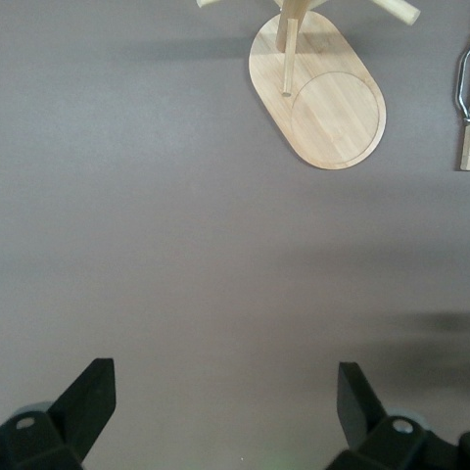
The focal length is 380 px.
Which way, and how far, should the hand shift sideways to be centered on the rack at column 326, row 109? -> right 11.2 cm
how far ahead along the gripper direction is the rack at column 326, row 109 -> 36.7 cm
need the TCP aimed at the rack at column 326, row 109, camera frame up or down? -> up
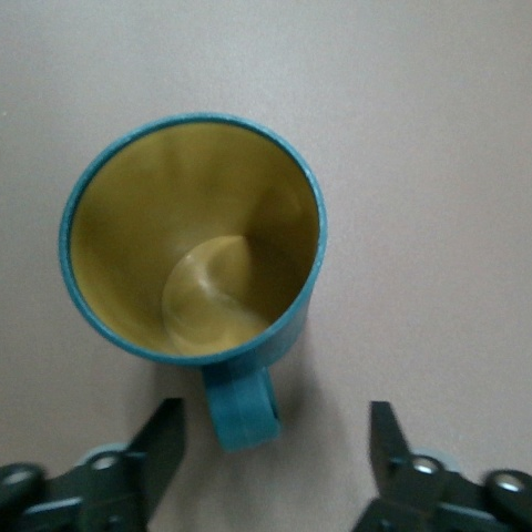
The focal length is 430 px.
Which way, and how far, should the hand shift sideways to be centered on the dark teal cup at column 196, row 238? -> left 4.3 cm
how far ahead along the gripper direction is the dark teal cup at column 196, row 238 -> 5.6 cm
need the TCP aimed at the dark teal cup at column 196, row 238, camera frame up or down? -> up
